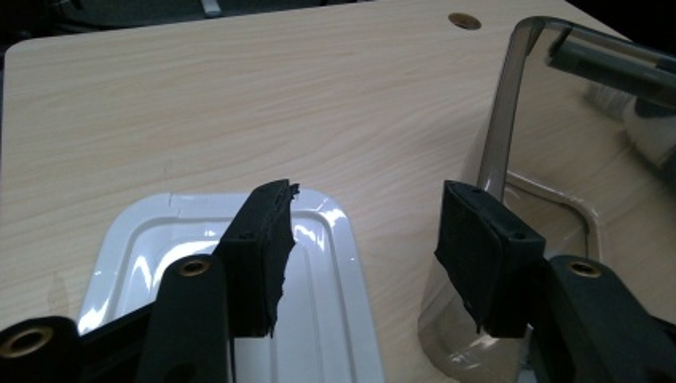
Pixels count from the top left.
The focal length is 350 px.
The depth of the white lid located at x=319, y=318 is 22.1 centimetres.
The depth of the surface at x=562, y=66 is 25.6 centimetres.
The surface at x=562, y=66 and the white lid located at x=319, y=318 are 25.2 centimetres apart.
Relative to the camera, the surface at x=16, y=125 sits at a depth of 28.7 centimetres.
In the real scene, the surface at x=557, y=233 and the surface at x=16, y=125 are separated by 46.4 centimetres, point to point.
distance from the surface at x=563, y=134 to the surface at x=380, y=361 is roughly 23.9 centimetres
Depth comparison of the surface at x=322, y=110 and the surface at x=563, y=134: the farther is the surface at x=322, y=110.
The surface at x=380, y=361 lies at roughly 20.5 centimetres from the camera.
